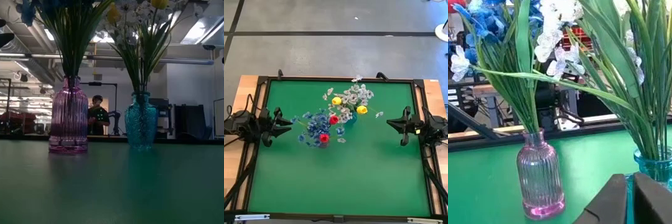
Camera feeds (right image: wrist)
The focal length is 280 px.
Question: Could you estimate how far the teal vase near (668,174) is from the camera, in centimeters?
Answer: Approximately 27.1 cm.

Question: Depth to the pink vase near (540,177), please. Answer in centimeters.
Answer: Approximately 37.5 cm.

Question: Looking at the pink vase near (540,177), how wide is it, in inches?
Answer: Maybe 2.2 in.

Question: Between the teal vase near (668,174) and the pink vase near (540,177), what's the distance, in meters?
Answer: They're about 0.180 m apart.

